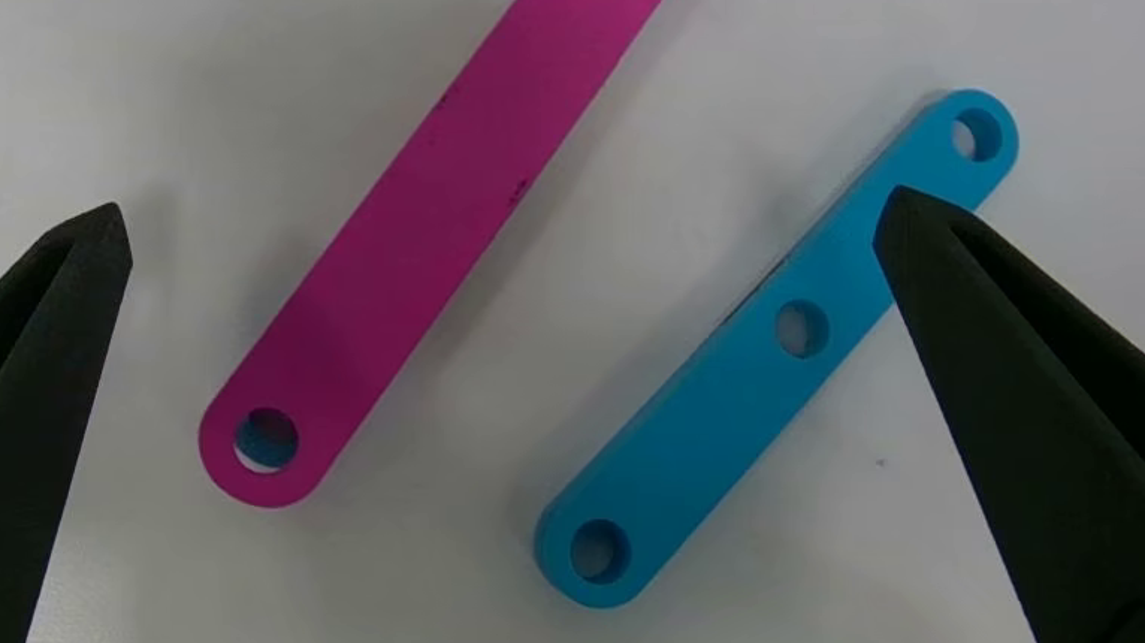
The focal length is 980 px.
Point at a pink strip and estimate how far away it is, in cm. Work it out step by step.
Pixel: (352, 323)
Edges: (410, 138), (511, 212)
Size in pixels = sqrt((511 - 410)**2 + (212 - 138)**2) = 125 px
Physical size ~ 2.0 cm
Depth = focal length * physical size / size in pixels = 980 * 2.0 / 125 = 15.7 cm
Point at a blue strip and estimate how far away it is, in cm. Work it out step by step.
Pixel: (697, 435)
Edges: (739, 307), (820, 384)
Size in pixels = sqrt((820 - 739)**2 + (384 - 307)**2) = 112 px
Physical size ~ 1.9 cm
Depth = focal length * physical size / size in pixels = 980 * 1.9 / 112 = 16.6 cm
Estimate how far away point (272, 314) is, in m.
0.16
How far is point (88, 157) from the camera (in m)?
0.15
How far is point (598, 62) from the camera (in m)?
0.16
